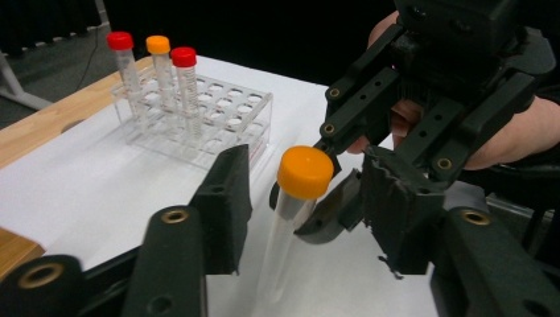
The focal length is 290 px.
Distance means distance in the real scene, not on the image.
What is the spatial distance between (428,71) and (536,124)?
0.286 feet

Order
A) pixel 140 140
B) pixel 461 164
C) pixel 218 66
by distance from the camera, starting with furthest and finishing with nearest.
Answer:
pixel 218 66 → pixel 140 140 → pixel 461 164

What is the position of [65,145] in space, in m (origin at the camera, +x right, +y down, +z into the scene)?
(-0.251, -0.015, 0.333)

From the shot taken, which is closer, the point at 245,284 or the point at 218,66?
the point at 245,284

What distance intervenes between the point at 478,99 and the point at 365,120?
0.168 ft

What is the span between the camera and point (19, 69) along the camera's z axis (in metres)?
1.66

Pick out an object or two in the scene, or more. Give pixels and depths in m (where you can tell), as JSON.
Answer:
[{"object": "tube", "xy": [304, 173], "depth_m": 0.108}, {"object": "clear plastic rack", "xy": [218, 112]}]

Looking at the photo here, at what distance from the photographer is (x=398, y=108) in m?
0.17

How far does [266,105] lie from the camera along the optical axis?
1.056 feet

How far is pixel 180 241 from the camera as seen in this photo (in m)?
0.06

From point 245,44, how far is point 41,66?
4.688 ft

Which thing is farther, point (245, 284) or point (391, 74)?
point (245, 284)

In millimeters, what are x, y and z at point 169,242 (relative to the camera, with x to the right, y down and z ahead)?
(-25, 19, 64)

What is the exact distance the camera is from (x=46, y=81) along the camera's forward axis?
159.8 centimetres

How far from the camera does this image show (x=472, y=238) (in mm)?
61

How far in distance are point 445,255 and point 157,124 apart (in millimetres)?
317

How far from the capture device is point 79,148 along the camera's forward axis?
13.05 inches

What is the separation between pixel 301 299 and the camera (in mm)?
227
